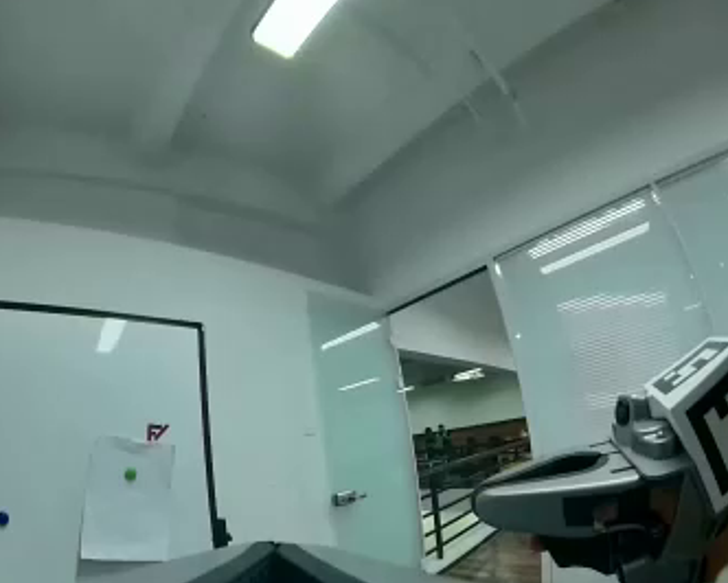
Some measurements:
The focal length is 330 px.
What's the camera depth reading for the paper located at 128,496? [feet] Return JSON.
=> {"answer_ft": 1.8}
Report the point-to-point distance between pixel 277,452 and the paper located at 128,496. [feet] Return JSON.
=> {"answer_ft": 3.9}
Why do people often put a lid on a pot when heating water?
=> A lid traps heat and steam, so the water boils faster.
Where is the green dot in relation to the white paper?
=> The green dot is on the upper part of the white paper.
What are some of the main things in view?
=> Whiteboard, paper, open glass door, ceiling light, railing, grey gripper
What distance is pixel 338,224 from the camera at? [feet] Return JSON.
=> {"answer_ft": 10.9}
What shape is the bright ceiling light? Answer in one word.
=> Rectangular
